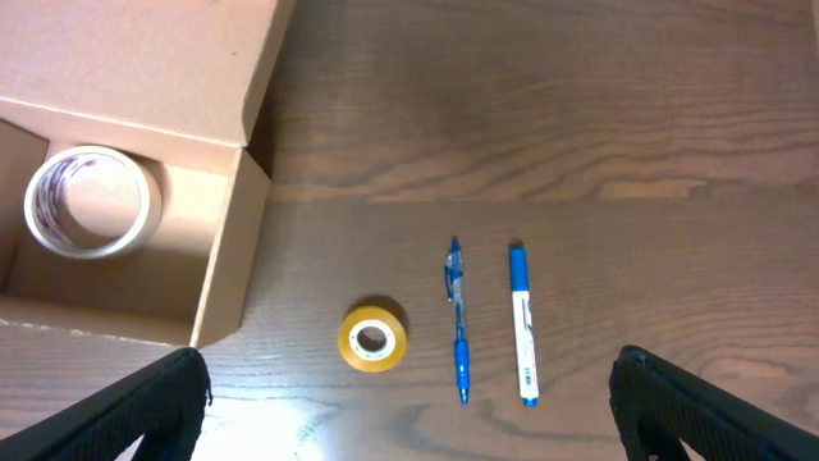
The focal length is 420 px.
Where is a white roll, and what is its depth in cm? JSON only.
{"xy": [86, 160], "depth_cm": 33.9}
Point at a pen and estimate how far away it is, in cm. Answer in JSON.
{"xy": [518, 270], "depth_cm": 37.4}
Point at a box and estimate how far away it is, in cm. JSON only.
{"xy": [135, 77], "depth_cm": 27.5}
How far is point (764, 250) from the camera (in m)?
0.420
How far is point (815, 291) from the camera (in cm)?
42.2
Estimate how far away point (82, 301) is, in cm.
33.7
